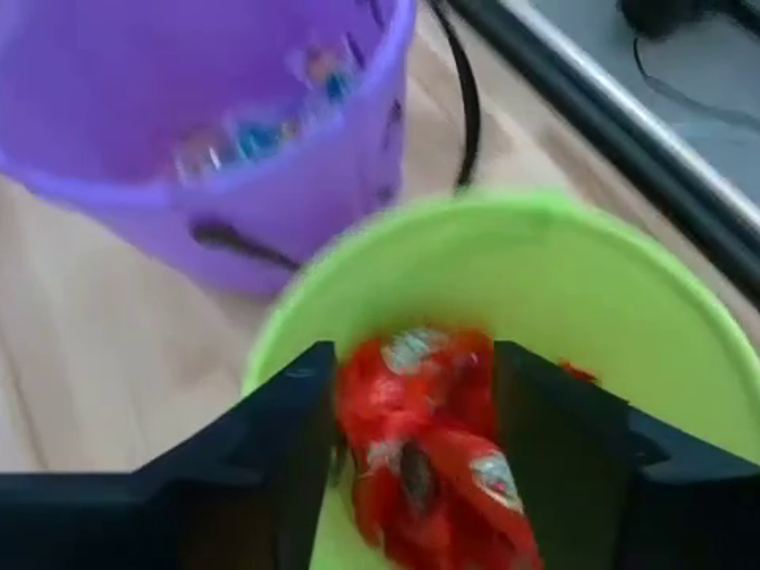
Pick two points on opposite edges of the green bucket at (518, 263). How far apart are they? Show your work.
Physical size ~ 12.8 cm
Edge pixels: (300, 279), (748, 342)
Size in pixels = sqrt((748 - 300)**2 + (342 - 279)**2) = 452 px
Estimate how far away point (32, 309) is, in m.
0.308
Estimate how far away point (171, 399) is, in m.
0.275
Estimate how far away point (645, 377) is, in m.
0.182
